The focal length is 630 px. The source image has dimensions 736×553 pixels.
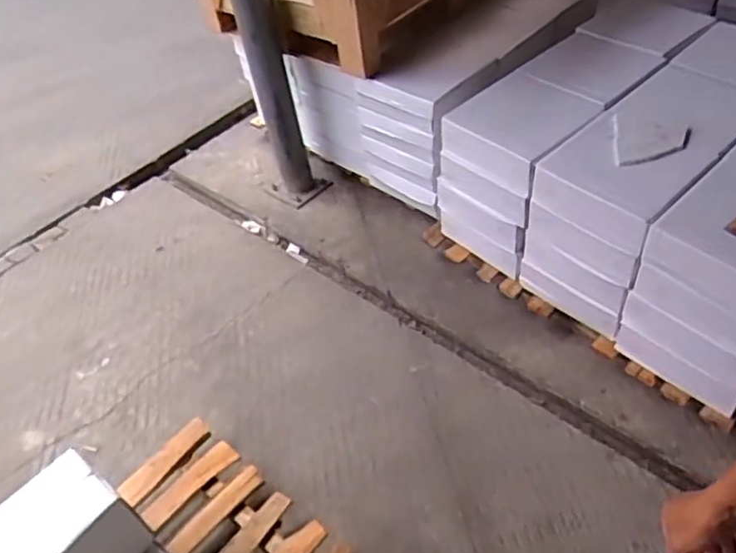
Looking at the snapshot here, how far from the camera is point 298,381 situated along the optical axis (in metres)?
1.83

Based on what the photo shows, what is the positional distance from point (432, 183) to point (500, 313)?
503 mm

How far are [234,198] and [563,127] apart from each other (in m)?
1.38

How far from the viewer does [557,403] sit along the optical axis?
1751 millimetres

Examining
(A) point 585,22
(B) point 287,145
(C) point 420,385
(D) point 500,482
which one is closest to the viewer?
(D) point 500,482

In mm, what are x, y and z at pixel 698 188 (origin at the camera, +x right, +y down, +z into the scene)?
(771, -204, 1427)

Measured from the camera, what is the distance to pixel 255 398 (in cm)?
180.3

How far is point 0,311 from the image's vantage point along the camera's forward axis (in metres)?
2.27

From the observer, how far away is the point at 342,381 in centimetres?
181.1

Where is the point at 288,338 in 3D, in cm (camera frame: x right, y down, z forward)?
(-23.0, 18.0, 189.7)

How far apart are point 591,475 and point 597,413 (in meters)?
0.21

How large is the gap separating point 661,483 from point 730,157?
818 millimetres

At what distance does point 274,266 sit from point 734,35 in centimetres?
175.5

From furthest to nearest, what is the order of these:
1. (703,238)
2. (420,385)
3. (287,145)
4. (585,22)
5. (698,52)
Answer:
(287,145)
(585,22)
(698,52)
(420,385)
(703,238)

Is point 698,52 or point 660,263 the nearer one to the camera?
point 660,263

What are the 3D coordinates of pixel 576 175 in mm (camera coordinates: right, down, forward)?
(516, -250, 1529)

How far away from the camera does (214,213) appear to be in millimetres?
2464

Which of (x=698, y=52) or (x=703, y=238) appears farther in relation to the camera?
(x=698, y=52)

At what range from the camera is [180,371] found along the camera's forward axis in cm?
191.2

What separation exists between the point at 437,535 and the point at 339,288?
2.688ft

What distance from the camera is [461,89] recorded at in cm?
189.7

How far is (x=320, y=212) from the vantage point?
237.7 centimetres

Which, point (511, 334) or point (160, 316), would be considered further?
point (160, 316)
